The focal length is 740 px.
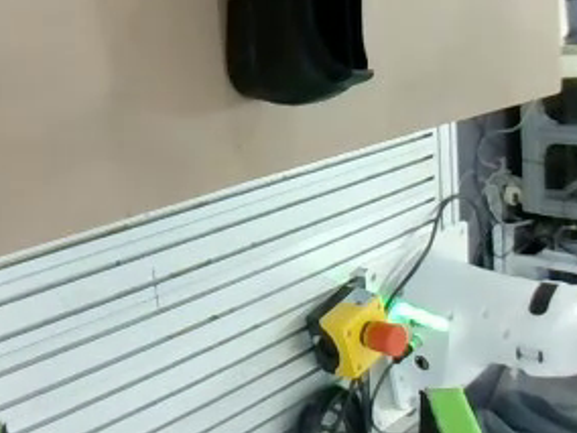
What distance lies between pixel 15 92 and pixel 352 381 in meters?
0.599

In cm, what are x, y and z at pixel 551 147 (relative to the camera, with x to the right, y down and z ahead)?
(96.7, -25.0, 258.9)

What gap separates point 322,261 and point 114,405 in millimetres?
301

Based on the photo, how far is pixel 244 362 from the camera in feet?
2.590

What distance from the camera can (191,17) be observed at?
1.646ft

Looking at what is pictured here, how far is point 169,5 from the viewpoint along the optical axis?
48.7 cm

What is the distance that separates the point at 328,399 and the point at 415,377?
0.467 feet

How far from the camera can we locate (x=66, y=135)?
17.45 inches

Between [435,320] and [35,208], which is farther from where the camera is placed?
[435,320]

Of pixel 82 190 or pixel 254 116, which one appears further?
pixel 254 116

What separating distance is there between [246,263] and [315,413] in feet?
0.714

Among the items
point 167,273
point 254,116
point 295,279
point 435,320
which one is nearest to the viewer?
point 254,116

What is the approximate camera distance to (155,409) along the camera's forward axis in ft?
2.327

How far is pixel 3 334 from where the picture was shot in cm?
57.8

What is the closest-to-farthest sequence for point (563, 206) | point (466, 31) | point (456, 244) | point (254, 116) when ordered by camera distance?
point (254, 116) < point (466, 31) < point (456, 244) < point (563, 206)

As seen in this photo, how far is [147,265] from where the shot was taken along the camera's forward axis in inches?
26.67

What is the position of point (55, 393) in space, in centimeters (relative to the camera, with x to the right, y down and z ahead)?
(-20.5, 15.9, 62.3)

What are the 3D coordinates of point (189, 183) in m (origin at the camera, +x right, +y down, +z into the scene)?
(-0.070, -0.023, 0.522)

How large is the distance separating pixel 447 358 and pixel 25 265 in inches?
21.53

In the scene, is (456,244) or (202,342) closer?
(202,342)

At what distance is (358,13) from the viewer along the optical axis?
506mm

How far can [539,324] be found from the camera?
82.5 cm

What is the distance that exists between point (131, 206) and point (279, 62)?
13.9 cm
